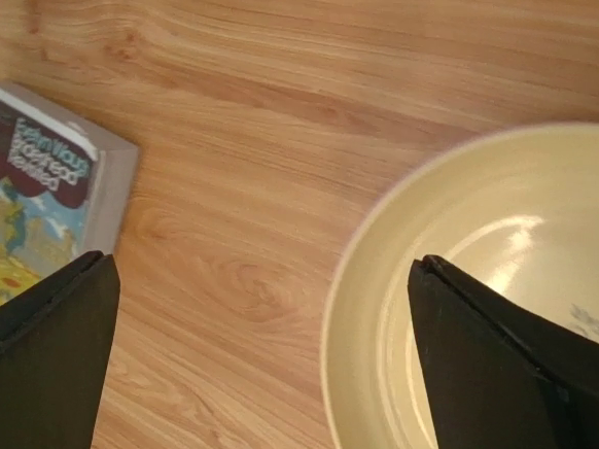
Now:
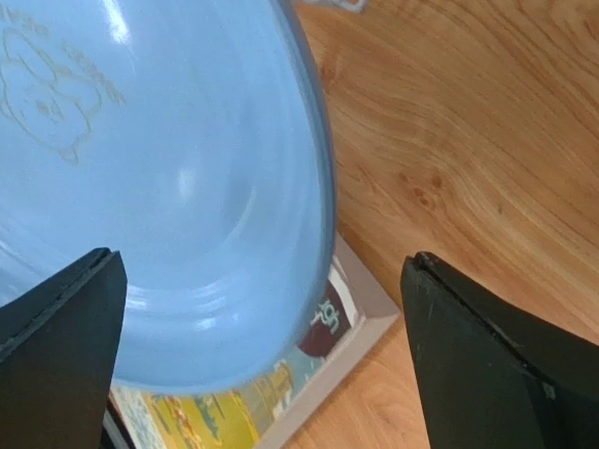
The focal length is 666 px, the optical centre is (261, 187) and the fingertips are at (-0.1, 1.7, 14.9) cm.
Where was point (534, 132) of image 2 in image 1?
out of view
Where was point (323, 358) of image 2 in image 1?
[85, 204]
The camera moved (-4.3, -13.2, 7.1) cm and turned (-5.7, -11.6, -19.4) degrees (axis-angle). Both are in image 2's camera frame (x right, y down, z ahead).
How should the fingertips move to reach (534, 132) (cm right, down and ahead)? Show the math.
Match in image 1: out of view, so can't triangulate
Depth by eye ≈ 28.4 cm
Right of the camera = (x − centre x) × depth / focal length = (534 − 261) × 28.4 / 666 = 11.6 cm
Down from the camera = (y − centre y) × depth / focal length = (132 − 187) × 28.4 / 666 = -2.3 cm
Offset = (right, down, depth) − fingertips = (11.6, -2.3, 28.4) − (-0.1, 1.7, 14.9) = (11.7, -4.0, 13.5) cm
Between the fingers? no
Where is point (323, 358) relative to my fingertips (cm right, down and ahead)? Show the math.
Match in image 1: (85, 204)
Lens distortion: small
Without the rotation = (85, 204) rotated by (5.7, 11.6, 19.4) degrees = (236, 103)
Parallax in y = 103 − 358 = -255 px
Pixels from centre = 103 − 187 = -84 px
Depth = (focal length × move down − pixels from centre × move ahead) / parallax = (666 × (-13.2) − (-84) × 7.1) / (-255) = (-8791.2 − (-596.4)) / (-255) = -8194.8 / (-255) = 32.1 cm
Right of the camera = (x − centre x) × depth / focal length = (323 − 261) × 32.1 / 666 = 3.0 cm
Down from the camera = (y − centre y) × depth / focal length = (358 − 187) × 32.1 / 666 = 8.2 cm
Offset = (right, down, depth) − fingertips = (3.0, 8.2, 32.1) − (-0.1, 1.7, 14.9) = (3.1, 6.5, 17.2) cm
Between the fingers? no
